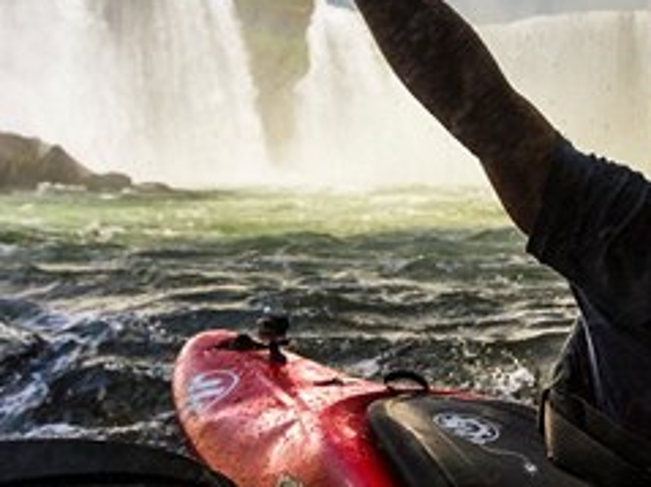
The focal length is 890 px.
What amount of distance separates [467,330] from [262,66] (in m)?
44.6

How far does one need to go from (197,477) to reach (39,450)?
0.37m

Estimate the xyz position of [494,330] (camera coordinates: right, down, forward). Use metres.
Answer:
(1.32, 0.67, 6.84)

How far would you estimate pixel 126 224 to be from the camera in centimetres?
1590

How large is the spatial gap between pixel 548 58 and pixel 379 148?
9097 millimetres

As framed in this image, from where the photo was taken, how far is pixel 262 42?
51.1 metres

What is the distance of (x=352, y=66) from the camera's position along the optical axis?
4226 centimetres

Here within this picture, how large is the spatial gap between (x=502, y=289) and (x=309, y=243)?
4555mm

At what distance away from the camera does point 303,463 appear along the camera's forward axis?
2.84 m

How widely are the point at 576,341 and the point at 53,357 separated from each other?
5274mm

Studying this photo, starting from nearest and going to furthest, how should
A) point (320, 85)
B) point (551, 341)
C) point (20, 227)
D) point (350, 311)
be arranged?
point (551, 341)
point (350, 311)
point (20, 227)
point (320, 85)

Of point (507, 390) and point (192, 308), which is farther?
point (192, 308)

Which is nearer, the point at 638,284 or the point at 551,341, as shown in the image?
the point at 638,284

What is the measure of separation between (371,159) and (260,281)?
112 ft

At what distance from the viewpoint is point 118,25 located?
127 feet

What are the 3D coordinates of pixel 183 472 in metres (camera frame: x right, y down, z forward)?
(-0.32, 0.53, 2.19)

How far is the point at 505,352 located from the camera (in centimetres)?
619

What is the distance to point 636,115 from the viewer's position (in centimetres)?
3929

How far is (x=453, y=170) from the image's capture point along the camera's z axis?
39.0 meters

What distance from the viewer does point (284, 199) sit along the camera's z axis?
2343 cm

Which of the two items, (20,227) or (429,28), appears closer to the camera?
(429,28)

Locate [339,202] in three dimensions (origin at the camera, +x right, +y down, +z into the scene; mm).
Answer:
(391, -1030, 22176)

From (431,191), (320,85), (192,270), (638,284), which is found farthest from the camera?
(320,85)
